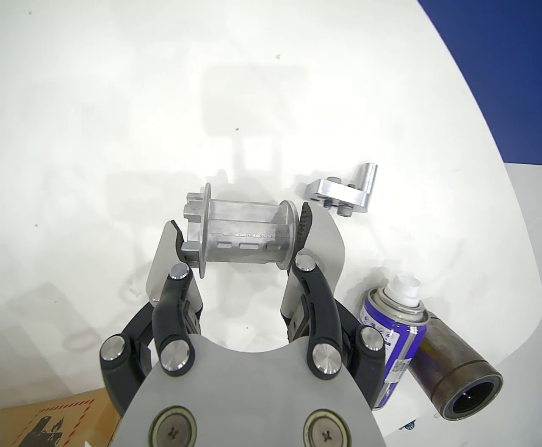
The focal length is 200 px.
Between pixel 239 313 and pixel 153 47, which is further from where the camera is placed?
pixel 239 313

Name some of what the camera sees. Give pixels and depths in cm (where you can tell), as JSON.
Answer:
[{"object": "angled metal bracket", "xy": [344, 192], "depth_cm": 12.6}, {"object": "dark steel sleeve", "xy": [457, 377], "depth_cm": 12.3}, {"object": "blue spray can", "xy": [391, 334], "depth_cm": 13.7}, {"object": "flanged metal spool", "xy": [241, 230]}]

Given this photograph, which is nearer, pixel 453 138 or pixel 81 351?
pixel 453 138

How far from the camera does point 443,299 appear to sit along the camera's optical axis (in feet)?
0.584

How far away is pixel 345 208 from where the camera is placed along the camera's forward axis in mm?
137

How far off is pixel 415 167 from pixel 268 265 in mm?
136

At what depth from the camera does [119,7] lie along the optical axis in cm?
11.4

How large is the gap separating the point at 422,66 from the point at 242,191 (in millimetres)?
155

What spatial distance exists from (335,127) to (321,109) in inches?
0.62

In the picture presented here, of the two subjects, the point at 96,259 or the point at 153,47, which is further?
the point at 96,259

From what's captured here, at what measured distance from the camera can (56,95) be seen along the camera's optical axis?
128 millimetres

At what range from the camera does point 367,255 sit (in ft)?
0.538

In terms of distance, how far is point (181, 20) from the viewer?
0.385ft

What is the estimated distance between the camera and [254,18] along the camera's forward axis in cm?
11.8

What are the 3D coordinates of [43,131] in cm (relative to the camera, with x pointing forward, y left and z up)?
(13.4, 14.9, 6.3)

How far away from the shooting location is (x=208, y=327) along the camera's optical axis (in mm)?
181

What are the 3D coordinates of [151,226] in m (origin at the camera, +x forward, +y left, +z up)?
(0.155, 0.081, -0.004)

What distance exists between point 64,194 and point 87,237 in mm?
35
